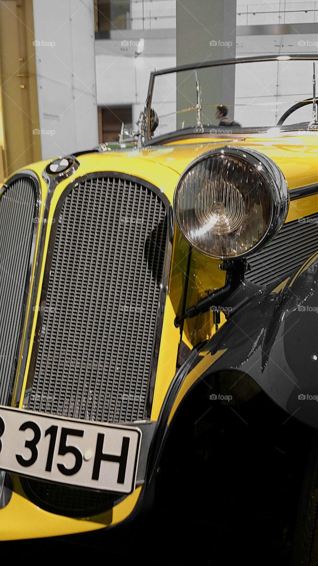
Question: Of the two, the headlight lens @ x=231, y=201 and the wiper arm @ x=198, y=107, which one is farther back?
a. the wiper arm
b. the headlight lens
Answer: a

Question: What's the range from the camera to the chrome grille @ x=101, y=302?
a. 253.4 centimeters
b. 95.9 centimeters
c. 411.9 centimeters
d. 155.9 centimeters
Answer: d

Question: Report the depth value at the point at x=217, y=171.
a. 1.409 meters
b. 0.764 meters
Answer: a

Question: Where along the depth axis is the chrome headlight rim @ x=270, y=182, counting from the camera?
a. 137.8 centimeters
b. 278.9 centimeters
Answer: a

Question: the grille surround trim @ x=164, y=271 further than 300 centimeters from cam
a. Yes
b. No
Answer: b

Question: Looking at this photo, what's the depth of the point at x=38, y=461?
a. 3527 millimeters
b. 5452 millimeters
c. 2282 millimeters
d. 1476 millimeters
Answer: d

